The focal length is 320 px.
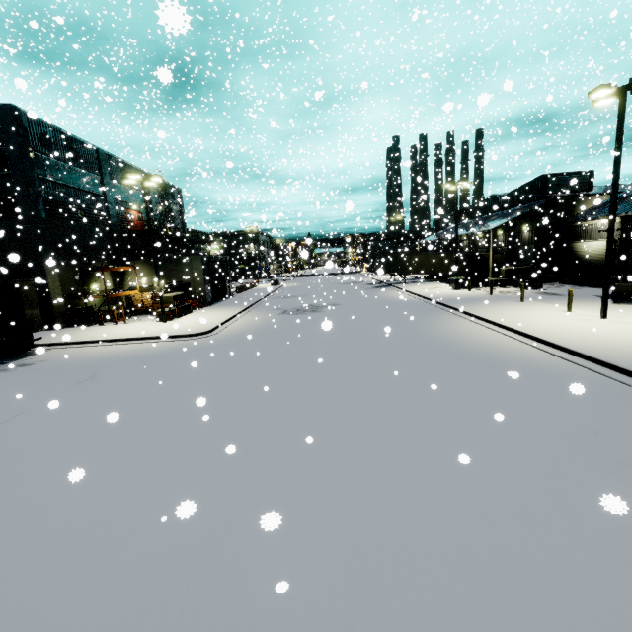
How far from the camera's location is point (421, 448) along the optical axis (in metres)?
6.36

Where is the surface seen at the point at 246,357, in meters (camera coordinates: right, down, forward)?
(-2.98, 1.80, 13.52)

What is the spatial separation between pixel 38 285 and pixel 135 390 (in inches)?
727

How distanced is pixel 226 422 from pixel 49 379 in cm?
936

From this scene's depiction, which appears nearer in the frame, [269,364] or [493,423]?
[493,423]

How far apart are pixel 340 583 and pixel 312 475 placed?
2.03 meters

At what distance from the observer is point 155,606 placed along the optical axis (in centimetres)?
371

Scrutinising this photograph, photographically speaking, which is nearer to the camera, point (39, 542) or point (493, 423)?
point (39, 542)

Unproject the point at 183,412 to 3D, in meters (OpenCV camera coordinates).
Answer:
(-3.69, 2.68, 8.78)

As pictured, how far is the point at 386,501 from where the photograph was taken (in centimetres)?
506

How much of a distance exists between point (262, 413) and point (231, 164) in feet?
19.5

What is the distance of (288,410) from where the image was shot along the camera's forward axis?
27.7 feet

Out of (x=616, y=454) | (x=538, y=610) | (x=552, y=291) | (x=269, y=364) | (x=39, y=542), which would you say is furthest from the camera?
(x=552, y=291)

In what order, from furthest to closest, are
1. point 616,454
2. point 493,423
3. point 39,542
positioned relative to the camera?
point 493,423 > point 616,454 > point 39,542

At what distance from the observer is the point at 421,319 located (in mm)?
18875

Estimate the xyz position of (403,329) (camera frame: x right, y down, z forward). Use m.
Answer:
(4.62, 0.70, 16.70)

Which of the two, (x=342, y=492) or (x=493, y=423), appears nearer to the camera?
(x=342, y=492)

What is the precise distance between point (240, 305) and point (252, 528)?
25.8m

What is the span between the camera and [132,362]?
14.0m

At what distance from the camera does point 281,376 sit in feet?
36.1

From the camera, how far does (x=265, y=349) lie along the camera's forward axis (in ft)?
48.3

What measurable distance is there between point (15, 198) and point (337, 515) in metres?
28.9

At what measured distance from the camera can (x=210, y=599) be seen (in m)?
3.75
